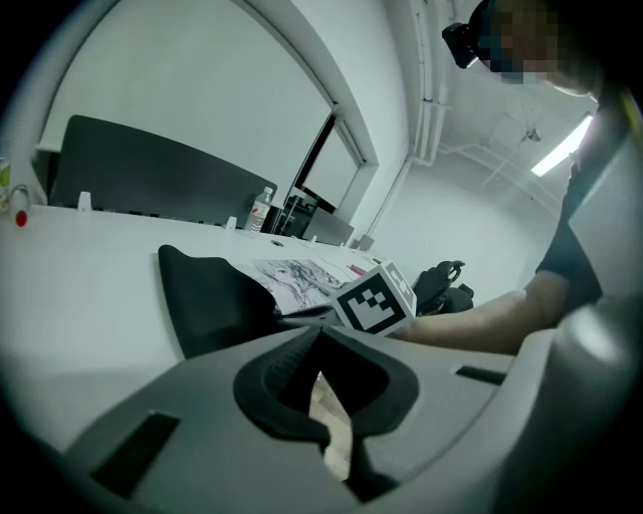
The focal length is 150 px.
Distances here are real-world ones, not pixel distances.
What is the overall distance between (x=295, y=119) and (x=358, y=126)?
64.5 cm

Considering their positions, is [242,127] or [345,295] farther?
[242,127]

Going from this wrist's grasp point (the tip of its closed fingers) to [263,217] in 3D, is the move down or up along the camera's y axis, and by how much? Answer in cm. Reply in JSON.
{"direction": "up", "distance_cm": 21.0}

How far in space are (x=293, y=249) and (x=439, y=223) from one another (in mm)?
2915

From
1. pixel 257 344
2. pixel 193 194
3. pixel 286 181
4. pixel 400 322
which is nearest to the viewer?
pixel 257 344

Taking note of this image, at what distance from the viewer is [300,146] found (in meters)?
0.825

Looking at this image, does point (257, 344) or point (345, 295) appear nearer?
point (257, 344)

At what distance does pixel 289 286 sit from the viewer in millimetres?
433

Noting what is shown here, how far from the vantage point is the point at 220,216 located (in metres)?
0.524

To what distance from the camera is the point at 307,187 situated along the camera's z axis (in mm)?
1171

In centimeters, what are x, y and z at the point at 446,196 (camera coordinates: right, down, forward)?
(238.0, -111.6, 229.6)

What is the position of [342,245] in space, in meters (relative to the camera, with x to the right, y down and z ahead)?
(0.229, -0.104, 1.637)

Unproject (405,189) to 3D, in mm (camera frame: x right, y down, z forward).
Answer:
(1659, -1297, 2634)

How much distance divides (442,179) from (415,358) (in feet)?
11.665

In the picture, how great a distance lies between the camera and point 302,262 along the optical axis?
662mm

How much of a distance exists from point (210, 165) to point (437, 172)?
3.533 meters

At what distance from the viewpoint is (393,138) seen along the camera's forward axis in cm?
149.4

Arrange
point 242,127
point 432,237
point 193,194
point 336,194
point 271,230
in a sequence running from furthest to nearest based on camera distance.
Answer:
point 432,237, point 336,194, point 271,230, point 242,127, point 193,194

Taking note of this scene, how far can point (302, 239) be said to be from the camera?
1.055 m

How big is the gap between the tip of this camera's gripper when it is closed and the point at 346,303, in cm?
4.1

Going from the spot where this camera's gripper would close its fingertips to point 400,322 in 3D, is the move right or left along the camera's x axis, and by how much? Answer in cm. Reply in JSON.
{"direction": "right", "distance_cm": 6.8}

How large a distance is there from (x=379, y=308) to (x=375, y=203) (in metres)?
2.337

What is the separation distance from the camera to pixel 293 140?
2.499ft

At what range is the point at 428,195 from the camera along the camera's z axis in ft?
8.030

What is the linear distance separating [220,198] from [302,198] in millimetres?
854

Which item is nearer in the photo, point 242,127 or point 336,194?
point 242,127

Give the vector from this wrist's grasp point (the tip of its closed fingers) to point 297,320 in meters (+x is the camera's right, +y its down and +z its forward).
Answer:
(-0.040, 0.039, 0.092)
